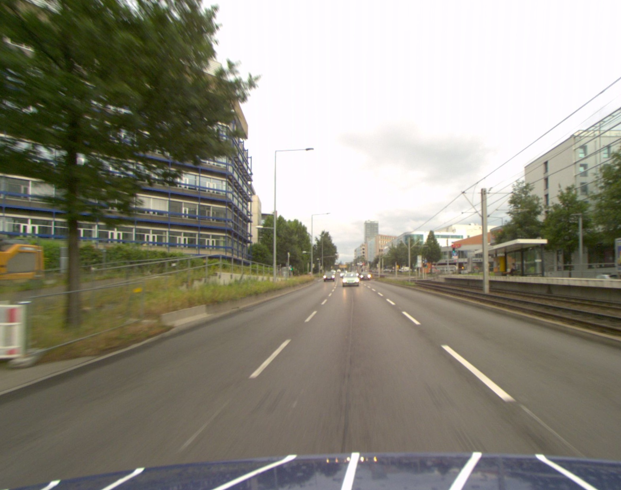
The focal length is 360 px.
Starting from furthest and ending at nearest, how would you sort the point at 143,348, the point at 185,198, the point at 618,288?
the point at 185,198
the point at 618,288
the point at 143,348

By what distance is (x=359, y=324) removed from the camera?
1081 centimetres

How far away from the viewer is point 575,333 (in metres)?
8.91

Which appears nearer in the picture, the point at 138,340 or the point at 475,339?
the point at 475,339

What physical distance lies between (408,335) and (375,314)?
4329 millimetres

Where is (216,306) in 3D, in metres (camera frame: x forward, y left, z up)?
(14.20, 3.47, -2.39)

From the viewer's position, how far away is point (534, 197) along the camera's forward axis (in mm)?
51199

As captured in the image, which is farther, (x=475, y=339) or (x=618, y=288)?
(x=618, y=288)

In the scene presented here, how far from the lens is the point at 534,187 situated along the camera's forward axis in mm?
54693

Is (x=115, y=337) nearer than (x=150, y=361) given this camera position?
No

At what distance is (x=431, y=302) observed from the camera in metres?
16.8

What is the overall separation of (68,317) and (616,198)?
41506mm

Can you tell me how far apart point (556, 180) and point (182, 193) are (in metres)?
56.5

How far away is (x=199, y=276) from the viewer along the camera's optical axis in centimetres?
1668

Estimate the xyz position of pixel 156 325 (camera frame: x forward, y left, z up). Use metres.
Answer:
(9.94, 3.97, -2.17)

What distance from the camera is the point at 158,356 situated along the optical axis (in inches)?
315

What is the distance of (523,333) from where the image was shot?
7979 millimetres

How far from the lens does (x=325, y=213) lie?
6228 cm

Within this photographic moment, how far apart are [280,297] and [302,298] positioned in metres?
1.77

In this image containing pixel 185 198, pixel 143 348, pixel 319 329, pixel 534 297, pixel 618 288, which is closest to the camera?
pixel 143 348

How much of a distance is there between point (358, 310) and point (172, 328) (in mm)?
7188

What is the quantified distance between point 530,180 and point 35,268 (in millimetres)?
71652

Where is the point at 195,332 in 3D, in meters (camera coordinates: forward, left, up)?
(10.94, 3.28, -2.62)
